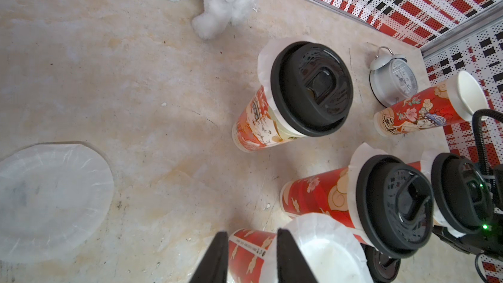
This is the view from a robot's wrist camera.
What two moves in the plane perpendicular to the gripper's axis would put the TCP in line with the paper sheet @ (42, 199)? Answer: Left 0.233 m, down 0.080 m
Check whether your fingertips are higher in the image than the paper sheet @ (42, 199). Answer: No
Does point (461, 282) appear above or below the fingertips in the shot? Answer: Below
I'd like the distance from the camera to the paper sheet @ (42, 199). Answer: Around 0.223 m
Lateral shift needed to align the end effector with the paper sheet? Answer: Left 0.233 m
